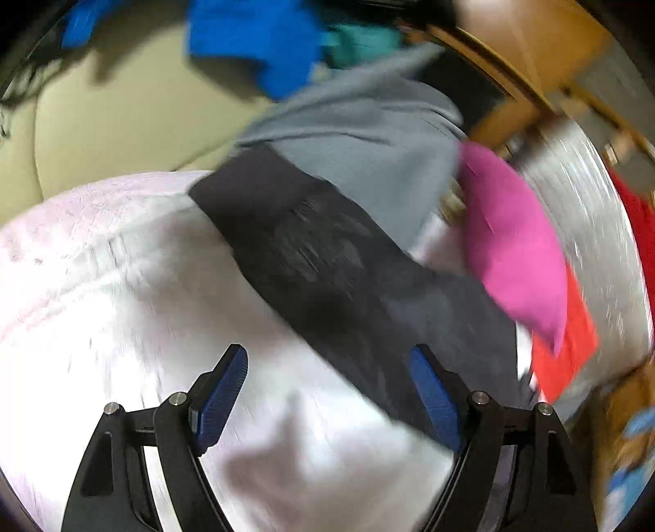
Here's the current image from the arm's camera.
- What's the length of the vector from pixel <143, 118> to pixel <517, 298>, in cm? Use a full sentence.
- The segment joining pixel <143, 118> and pixel <517, 298> has a length of 45.8 centimeters.
- how far away is pixel <231, 134> from the camera in this shot
(Unit: cm) Use a full sentence.
- In this image, the depth of pixel <231, 134> is roughly 21.6 centimeters.
- Give an estimate of the distance between pixel <470, 122> and pixel <231, 134>. (Unit: cm) Use a full sentence.
- The segment joining pixel <470, 122> and pixel <231, 134> has a length of 63.9 centimeters.
- Quick one: pixel <242, 356> nearer the lens than pixel <470, 122>? Return a boolean.
- True
- I want to know how far pixel <143, 118> is from the camera. (Unit: cm) Tell me briefly.
- The range from the camera to pixel <143, 118> is 13.3 centimeters.
- pixel <517, 298> vs pixel <249, 337>, which is further away
Use a full sentence.
- Of pixel <517, 298> and pixel <249, 337>, the more distant from the viewpoint is pixel <517, 298>.
- What's the depth to pixel <125, 328>, in cm? Tell me briefly.
- The camera depth at pixel <125, 328> is 10.4 centimeters.
